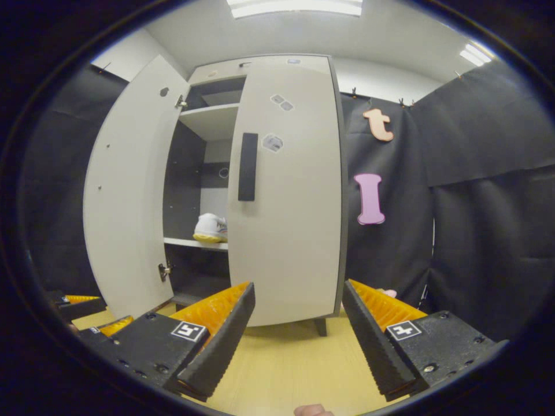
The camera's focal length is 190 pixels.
Q: How far from the camera would you say the surface at (361,91) is? (in m)
A: Approx. 0.959 m.
Q: what is distance of the surface at (302,178) to the camera
(in m)
A: Approx. 0.400 m.
Q: How far from the camera would you say the surface at (311,97) is? (in m)
A: Approx. 0.409 m.
Q: I'd like to know the distance between the surface at (361,91) and the surface at (302,140). (in m)
A: Approx. 1.079 m.
Q: Tell me how far into the scene the surface at (302,140) sits, measured from the camera. (in m)
A: Approx. 0.402 m.
